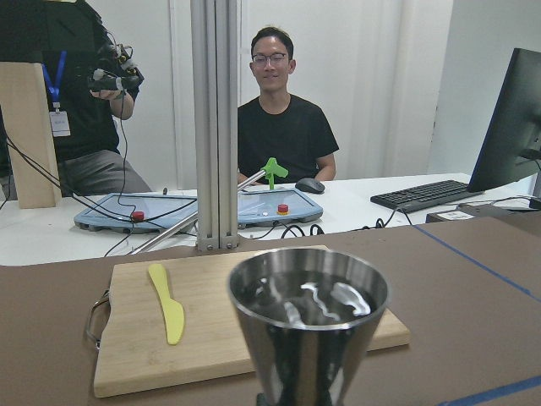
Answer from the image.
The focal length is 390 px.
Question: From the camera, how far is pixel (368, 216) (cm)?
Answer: Close to 114.0 centimeters.

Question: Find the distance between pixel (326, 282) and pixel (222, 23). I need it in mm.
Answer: approx 502 millimeters

